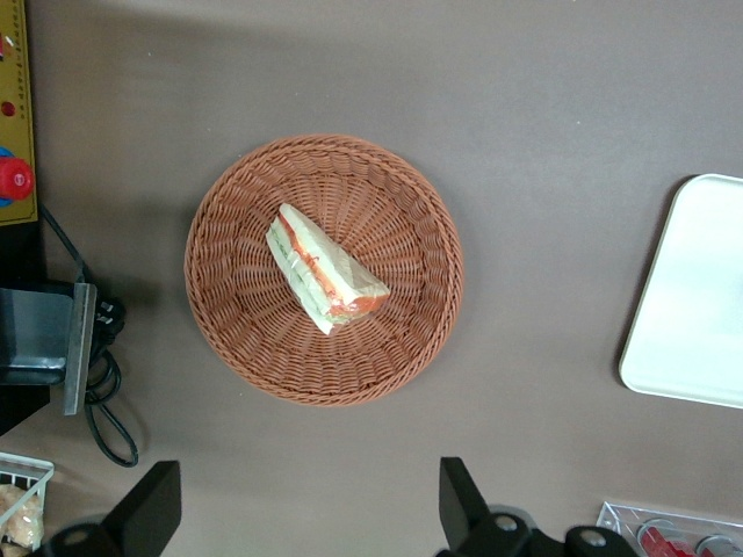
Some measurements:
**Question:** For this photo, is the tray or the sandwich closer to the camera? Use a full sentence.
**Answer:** From the camera's viewpoint, the closer of the tray and the sandwich is the sandwich.

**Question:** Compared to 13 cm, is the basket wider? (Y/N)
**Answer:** Y

